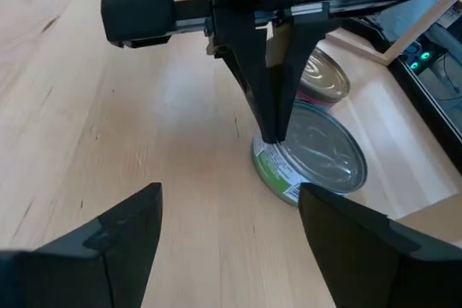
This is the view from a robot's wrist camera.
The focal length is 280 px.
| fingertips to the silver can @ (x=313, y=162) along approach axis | 0.084 metres |
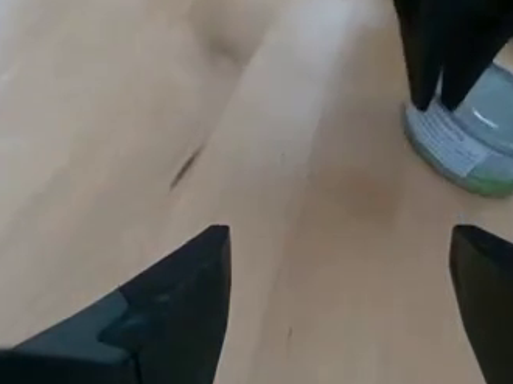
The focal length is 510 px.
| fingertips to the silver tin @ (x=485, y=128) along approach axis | 0.157 metres |
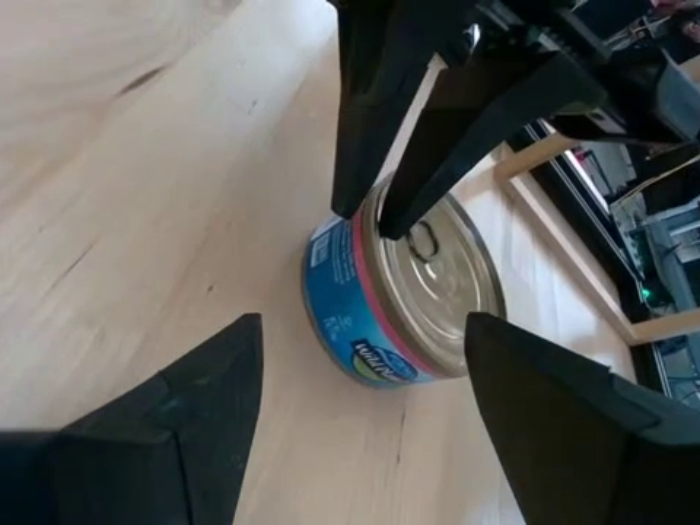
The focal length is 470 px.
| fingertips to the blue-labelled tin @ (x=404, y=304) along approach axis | 0.050 metres |
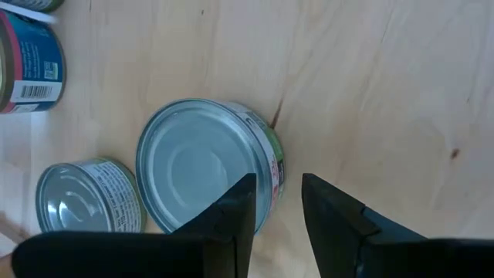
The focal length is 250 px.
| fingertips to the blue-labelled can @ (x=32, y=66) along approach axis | 0.097 metres |
